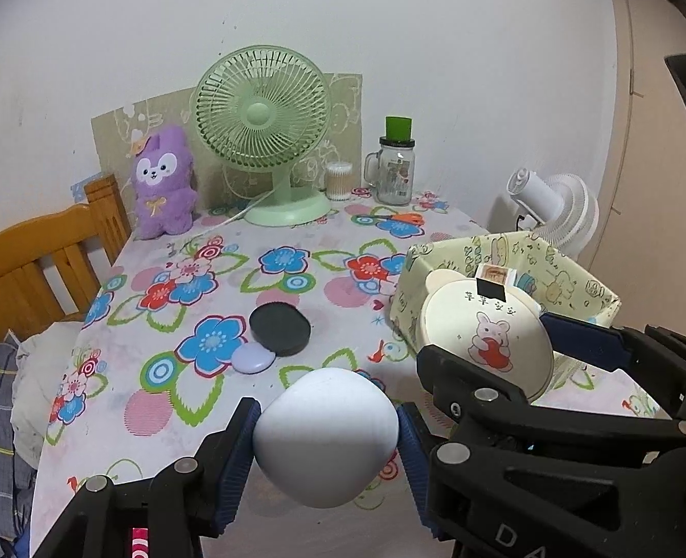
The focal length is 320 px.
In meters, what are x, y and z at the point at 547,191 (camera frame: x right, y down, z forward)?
(0.551, -0.255, 0.703)

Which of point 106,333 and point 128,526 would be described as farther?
point 106,333

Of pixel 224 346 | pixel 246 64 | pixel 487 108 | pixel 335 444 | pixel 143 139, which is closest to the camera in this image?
pixel 335 444

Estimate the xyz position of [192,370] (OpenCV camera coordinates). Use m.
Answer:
(-0.154, 0.090, 0.285)

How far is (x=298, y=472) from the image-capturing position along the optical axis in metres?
0.084

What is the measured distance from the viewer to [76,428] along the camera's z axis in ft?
0.681

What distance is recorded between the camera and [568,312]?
11.71 inches

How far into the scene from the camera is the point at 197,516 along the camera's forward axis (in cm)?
5.1

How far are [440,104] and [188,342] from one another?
0.759 m

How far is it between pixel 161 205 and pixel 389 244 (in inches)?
16.70

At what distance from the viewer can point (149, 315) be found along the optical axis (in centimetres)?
35.4

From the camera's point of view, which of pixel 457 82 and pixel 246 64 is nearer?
pixel 246 64

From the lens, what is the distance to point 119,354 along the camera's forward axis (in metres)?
0.296

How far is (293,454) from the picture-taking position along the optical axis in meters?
0.088

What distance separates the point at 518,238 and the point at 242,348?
1.115ft

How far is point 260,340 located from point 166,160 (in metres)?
0.442

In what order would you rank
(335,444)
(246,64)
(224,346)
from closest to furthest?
1. (335,444)
2. (224,346)
3. (246,64)

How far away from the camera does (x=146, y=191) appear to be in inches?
19.92

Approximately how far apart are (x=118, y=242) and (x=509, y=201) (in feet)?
3.624

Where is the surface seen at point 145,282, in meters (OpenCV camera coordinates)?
(-0.304, -0.005, 0.422)

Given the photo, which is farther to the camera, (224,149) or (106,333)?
(224,149)

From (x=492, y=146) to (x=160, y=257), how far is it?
34.63 inches

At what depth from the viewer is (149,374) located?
0.276 m
